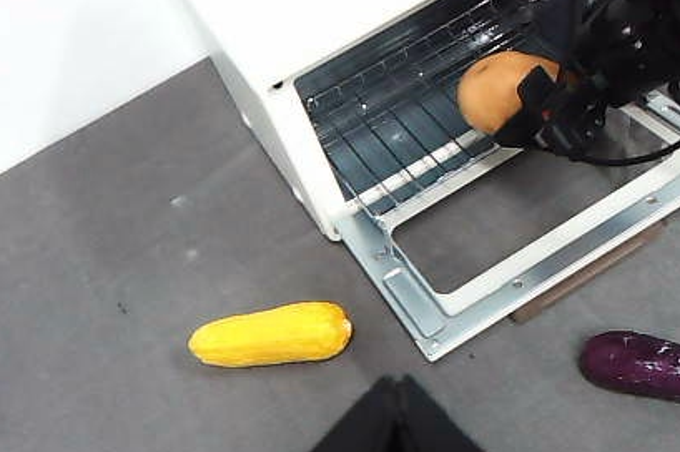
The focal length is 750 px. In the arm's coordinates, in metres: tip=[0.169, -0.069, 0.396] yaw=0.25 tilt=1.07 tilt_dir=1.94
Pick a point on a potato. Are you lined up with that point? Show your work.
Potato: pixel (487, 90)
Spot straight below the gripper: below the picture
Error right in the picture ≈ 0.014 m
Error up in the picture ≈ 0.377 m
Picture right, in the arm's axes = (cos(yaw), sin(yaw)) = (cos(0.25), sin(0.25)) = (0.969, 0.247)
Picture up, in the arm's axes = (-sin(yaw), cos(yaw)) = (-0.247, 0.969)
Move = error right · picture right + error up · picture up = 0.014 · (0.969, 0.247) + 0.377 · (-0.247, 0.969) = (-0.080, 0.369) m
Goal = tip + move = (0.169, -0.069) + (-0.080, 0.369) = (0.089, 0.300) m
Length of the move = √((-0.080)² + 0.369²) = 0.378 m
Lined up (within 0.02 m)? 0.378 ≥ 0.02, so no
